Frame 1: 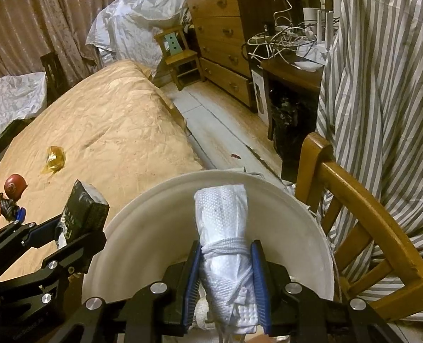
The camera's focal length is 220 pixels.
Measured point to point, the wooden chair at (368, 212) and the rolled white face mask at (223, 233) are 194 mm apart.
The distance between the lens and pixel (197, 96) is 1657 mm.
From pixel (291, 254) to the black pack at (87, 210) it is 217 mm.
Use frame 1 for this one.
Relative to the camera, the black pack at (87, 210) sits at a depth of 143 mm.
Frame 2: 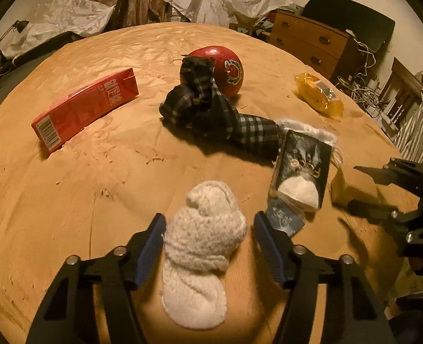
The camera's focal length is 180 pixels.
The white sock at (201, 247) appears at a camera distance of 87 mm.
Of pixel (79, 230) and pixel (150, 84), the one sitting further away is pixel (150, 84).
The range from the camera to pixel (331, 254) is 103 mm.
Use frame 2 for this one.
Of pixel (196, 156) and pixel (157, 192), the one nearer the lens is pixel (157, 192).
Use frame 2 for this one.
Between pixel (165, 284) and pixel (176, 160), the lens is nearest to pixel (165, 284).
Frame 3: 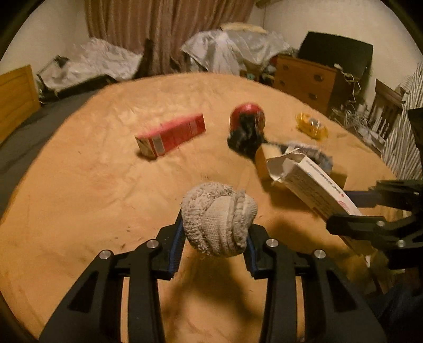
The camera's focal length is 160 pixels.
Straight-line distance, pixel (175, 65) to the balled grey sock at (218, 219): 2433 mm.
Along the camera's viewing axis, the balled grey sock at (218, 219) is 80 mm out.
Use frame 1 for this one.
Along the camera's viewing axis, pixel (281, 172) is 857 mm out.
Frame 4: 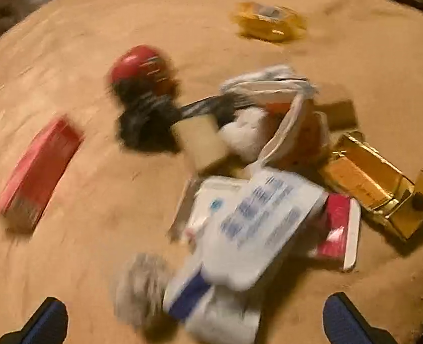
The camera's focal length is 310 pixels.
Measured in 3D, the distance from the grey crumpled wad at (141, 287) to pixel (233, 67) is 274 mm.
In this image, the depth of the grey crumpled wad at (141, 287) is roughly 169 mm.
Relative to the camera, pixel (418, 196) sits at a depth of 169 mm.
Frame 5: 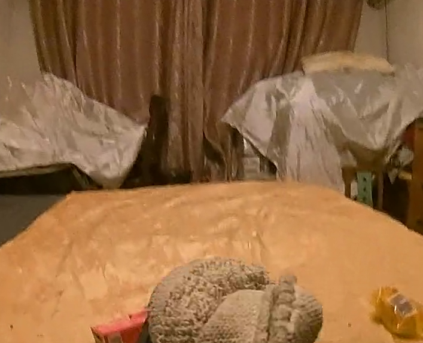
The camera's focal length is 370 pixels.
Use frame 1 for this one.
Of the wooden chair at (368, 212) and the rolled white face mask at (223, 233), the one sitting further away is the wooden chair.
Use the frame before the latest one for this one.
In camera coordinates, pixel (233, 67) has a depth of 352 mm.
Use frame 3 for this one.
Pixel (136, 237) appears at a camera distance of 144 mm.
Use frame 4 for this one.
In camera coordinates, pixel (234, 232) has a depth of 151 mm.
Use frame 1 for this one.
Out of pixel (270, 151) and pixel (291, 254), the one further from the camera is pixel (270, 151).
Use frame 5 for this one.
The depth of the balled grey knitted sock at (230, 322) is 80 mm.
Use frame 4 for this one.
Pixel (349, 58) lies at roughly 332 mm from the camera.
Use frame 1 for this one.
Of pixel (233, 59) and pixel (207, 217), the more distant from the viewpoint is pixel (233, 59).
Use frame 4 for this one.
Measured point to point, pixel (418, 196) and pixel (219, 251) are 136 mm apart.
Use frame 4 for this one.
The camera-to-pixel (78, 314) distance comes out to 198 mm.
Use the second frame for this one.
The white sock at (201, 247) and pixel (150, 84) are 217 mm apart.
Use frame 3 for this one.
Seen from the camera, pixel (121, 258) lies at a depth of 61 mm.
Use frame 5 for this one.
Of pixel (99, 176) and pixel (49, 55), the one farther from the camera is pixel (49, 55).
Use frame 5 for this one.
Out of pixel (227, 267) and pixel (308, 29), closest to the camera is pixel (227, 267).
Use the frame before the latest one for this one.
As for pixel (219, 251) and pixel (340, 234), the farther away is pixel (340, 234).
